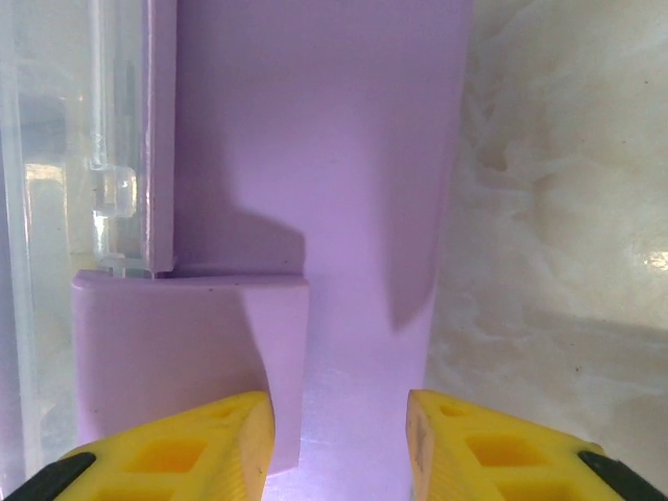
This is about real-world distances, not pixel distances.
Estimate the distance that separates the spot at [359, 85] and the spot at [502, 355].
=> 10.5 cm
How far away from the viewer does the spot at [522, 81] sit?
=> 13.6 cm
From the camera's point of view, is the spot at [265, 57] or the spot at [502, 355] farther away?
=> the spot at [502, 355]
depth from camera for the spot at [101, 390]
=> 8.5 cm
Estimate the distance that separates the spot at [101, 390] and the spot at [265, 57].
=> 8.5 cm
